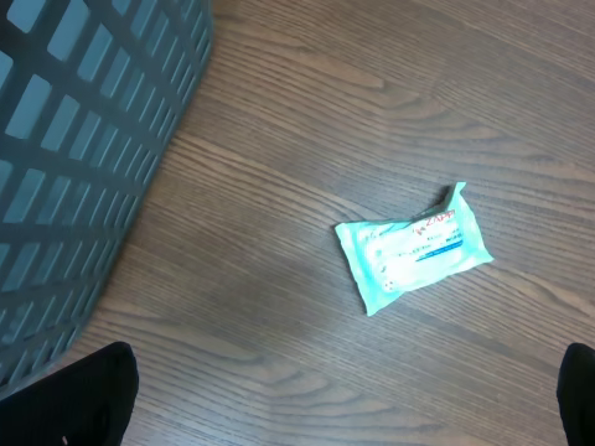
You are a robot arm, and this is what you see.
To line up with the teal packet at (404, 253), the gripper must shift right.
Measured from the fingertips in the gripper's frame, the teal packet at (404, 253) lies 5.5 cm right, 10.5 cm down and 23.2 cm forward.
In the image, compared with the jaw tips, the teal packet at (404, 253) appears higher.
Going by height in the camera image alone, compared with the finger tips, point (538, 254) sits higher.
